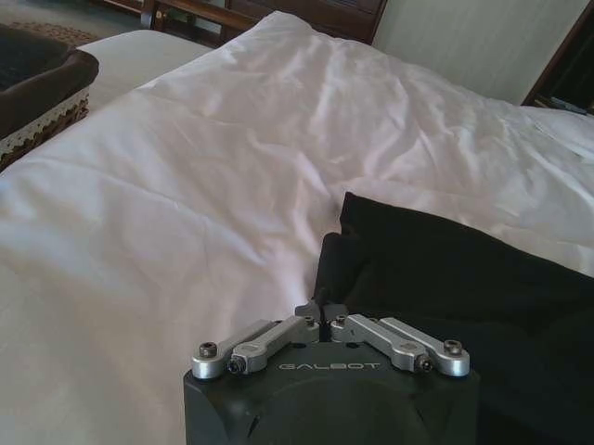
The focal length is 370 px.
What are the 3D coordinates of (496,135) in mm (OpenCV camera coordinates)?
(515, -238, 947)

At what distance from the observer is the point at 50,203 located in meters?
0.266

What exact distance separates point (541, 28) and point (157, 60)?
10.678ft

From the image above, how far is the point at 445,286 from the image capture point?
342 mm

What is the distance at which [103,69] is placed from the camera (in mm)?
1008

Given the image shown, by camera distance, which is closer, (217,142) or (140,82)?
(217,142)

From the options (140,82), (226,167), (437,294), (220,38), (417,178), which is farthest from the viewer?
(220,38)

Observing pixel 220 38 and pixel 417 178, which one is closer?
pixel 417 178

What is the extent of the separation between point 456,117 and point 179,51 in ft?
3.267

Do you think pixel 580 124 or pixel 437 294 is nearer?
pixel 437 294

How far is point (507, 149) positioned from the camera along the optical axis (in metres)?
0.852

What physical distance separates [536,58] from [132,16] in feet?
11.405

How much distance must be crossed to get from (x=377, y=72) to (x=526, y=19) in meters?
2.800

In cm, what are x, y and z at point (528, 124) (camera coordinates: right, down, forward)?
(83.6, -37.3, 131.9)

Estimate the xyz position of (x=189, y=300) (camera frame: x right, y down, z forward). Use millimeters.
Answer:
(-78, 53, 263)

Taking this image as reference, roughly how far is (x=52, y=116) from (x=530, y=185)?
748 millimetres

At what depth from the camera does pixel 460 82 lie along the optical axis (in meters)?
3.293

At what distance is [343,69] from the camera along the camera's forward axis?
1001 millimetres

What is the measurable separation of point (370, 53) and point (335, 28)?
166.6cm

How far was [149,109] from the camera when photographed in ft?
1.335

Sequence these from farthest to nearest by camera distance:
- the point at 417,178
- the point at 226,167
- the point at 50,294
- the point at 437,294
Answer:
the point at 417,178, the point at 226,167, the point at 437,294, the point at 50,294

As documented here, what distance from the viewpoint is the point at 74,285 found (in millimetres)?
229

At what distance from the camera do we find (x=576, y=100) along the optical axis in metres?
3.083
